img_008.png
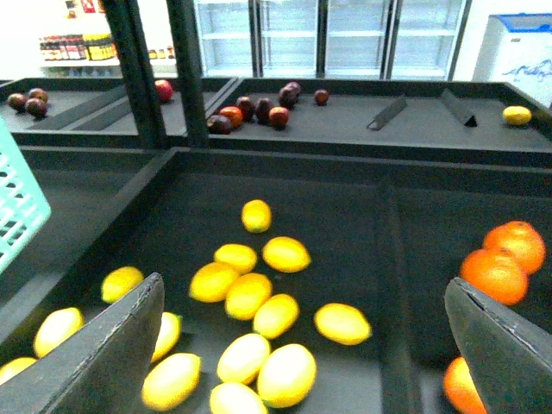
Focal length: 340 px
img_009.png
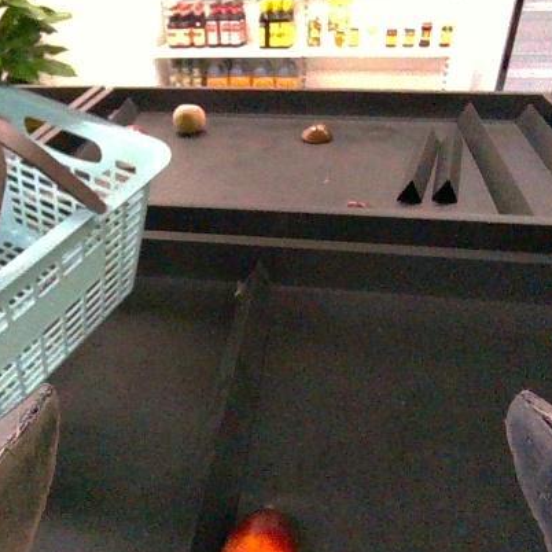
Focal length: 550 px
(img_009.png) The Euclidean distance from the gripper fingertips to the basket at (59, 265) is 356 mm.
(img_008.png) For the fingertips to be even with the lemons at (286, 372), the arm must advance 193 mm.
